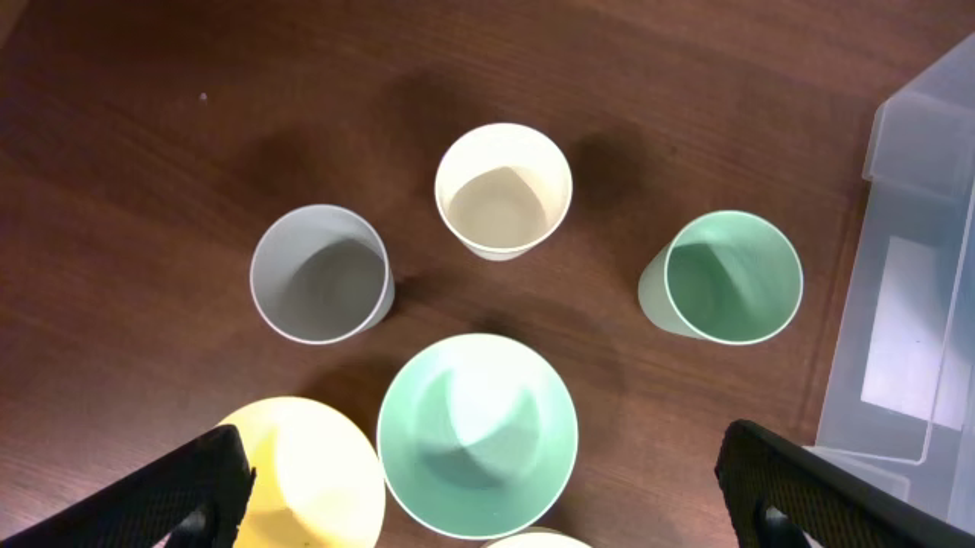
If a hand at the photo's centre reaches for the yellow bowl @ x=316, y=507, does it go left or right?
left
Would the yellow bowl @ x=316, y=507 have to move rightward in the picture to reach its centre?
yes
